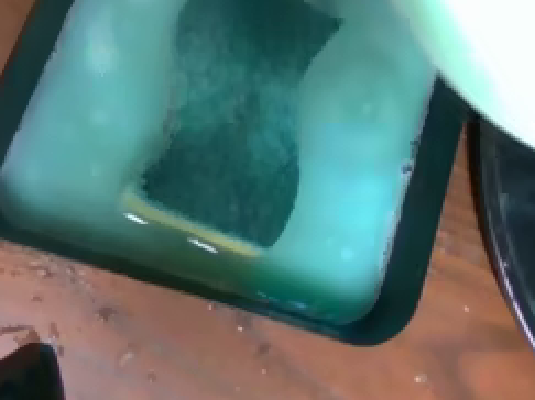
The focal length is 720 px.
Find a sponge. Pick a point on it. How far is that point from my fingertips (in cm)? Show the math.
Where the fingertips would meet: at (335, 385), depth ≈ 9.5 cm
Sponge: at (219, 185), depth ≈ 31.9 cm
Forward = object depth - fingertip depth = 31.9 - 9.5 = 22.4 cm
Right of the fingertips ≈ -5.4 cm
Down from the fingertips ≈ -1.0 cm
Straight-line distance = sqrt(forward^2 + right^2 + down^2) = sqrt(22.4^2 + (-5.4)^2 + (-1.0)^2) = 23.1 cm
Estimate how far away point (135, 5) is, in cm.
32.2
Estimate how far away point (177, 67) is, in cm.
32.3
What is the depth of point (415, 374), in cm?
33.6
